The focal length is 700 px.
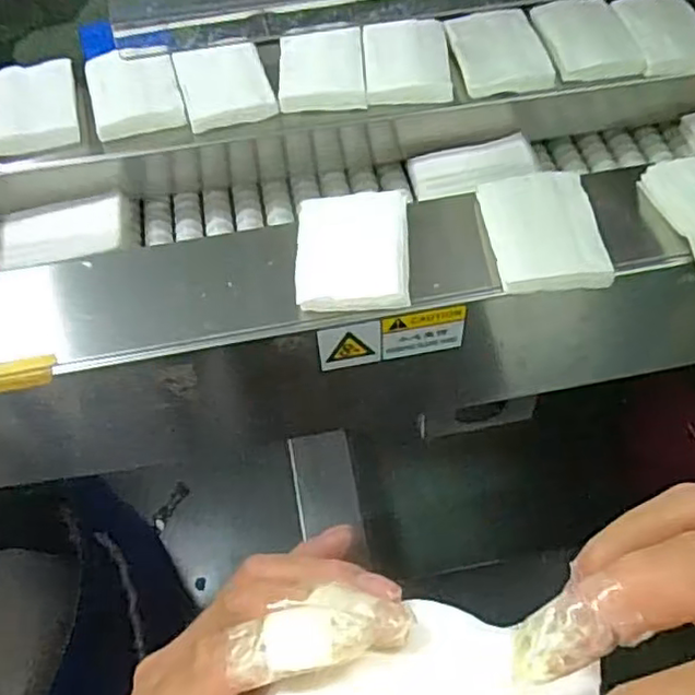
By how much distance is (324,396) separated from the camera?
50.49 inches

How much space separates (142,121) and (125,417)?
2.279 feet

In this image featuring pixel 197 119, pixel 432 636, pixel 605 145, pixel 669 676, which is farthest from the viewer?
pixel 605 145

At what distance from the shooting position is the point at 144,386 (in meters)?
1.166

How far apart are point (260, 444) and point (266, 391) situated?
103 mm

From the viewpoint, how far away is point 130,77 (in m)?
0.593

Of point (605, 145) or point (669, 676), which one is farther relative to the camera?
point (605, 145)

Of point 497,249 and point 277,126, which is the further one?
point 277,126

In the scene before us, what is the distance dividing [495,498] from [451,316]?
86.8 cm

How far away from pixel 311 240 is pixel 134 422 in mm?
795

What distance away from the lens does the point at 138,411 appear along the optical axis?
1.165m

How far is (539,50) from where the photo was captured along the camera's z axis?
0.591m

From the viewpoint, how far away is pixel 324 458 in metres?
1.254

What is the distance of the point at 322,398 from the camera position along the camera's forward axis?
1.284m

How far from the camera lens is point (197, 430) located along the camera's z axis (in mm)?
1231

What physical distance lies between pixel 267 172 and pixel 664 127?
369 millimetres

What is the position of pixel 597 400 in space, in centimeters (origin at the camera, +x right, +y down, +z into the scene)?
(41.9, 8.9, 116.7)

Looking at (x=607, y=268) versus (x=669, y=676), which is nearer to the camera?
(x=669, y=676)

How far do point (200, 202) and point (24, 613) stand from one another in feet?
1.732

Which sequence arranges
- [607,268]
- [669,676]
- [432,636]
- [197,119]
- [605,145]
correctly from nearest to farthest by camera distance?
[669,676] → [432,636] → [607,268] → [197,119] → [605,145]

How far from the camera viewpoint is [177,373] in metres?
1.194

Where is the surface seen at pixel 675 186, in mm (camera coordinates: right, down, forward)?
(231, -113, 488)

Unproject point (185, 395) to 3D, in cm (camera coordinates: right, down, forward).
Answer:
(-28.2, 8.3, 121.0)
